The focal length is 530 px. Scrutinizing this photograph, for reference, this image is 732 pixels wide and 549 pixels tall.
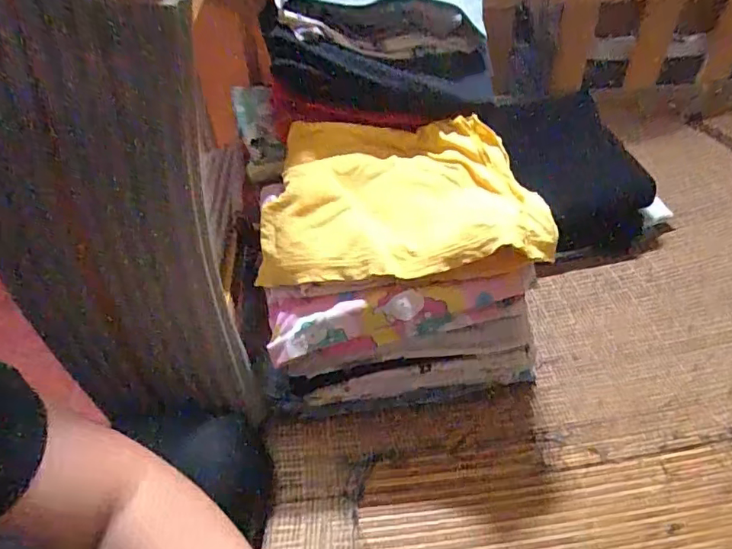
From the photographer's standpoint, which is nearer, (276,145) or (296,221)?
(296,221)

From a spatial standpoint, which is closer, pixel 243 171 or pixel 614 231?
pixel 243 171

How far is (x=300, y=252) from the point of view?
46.1 centimetres

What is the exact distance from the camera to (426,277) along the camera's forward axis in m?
0.454

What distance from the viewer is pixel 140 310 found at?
401 millimetres

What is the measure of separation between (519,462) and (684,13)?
0.756 meters

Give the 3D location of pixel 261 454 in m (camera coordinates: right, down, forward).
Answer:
(-0.094, 0.165, 0.495)

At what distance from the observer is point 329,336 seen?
454mm

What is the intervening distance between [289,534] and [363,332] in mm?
183

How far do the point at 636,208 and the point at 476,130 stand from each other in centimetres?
27.8

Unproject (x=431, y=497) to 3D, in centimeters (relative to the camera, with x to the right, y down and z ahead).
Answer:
(6.1, 20.6, 48.6)

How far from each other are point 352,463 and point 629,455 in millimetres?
270

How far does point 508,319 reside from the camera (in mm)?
489

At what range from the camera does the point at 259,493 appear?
0.479 m

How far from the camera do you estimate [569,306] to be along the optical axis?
0.632 metres

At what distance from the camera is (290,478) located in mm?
492

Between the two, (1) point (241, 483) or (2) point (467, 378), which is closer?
(1) point (241, 483)

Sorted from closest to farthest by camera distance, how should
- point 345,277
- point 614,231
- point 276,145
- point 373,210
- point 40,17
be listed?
1. point 40,17
2. point 345,277
3. point 373,210
4. point 276,145
5. point 614,231

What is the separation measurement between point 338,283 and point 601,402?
311 millimetres

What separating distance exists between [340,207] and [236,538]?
0.288 metres

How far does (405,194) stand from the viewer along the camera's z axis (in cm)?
51.2

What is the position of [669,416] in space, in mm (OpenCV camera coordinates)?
(312, 146, 521)

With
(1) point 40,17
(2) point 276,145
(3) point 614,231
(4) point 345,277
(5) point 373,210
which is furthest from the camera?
(3) point 614,231
